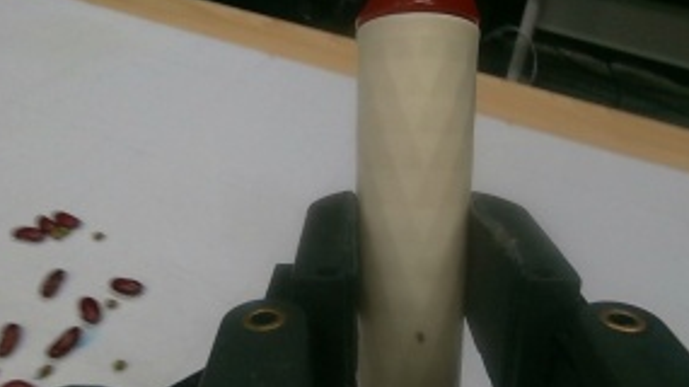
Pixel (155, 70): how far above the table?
approximately 0.0 cm
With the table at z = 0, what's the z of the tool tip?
approximately 12.3 cm
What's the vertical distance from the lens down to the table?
approximately 20.5 cm
